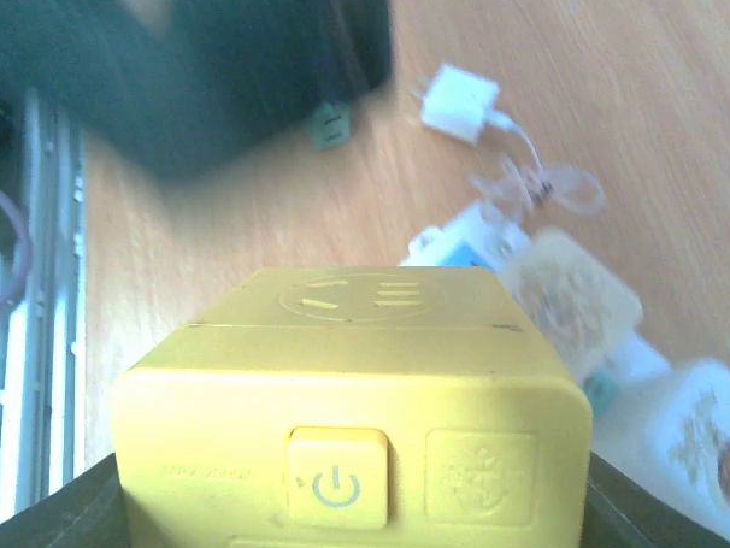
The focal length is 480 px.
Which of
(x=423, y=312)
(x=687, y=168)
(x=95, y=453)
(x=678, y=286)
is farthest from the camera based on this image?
(x=687, y=168)

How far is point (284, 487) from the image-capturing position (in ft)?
0.22

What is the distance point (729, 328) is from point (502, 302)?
28.7 centimetres

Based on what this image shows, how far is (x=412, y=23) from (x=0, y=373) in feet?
1.26

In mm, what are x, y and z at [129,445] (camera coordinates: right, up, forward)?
(-34, -25, 67)

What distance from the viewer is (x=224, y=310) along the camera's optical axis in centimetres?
9.1

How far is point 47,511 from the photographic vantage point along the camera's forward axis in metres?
0.06

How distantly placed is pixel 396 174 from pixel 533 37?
0.18 m

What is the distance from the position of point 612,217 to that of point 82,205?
361 mm

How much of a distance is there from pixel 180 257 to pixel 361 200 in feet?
0.41

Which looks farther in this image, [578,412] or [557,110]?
[557,110]

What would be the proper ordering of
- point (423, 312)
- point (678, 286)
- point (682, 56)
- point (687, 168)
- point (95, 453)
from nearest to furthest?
point (423, 312) < point (95, 453) < point (678, 286) < point (687, 168) < point (682, 56)

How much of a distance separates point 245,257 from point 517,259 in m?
0.17

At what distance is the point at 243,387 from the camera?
2.50 inches

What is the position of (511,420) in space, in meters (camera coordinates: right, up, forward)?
(0.019, -0.019, 0.062)

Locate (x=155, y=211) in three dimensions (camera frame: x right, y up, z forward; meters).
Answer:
(-0.141, 0.042, 0.314)

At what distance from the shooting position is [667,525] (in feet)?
0.21

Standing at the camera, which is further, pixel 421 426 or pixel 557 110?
pixel 557 110

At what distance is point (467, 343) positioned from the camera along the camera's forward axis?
7.4 cm

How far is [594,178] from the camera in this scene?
0.34 meters

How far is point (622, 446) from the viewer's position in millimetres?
202

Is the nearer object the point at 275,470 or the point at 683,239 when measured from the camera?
the point at 275,470

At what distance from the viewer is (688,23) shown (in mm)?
397
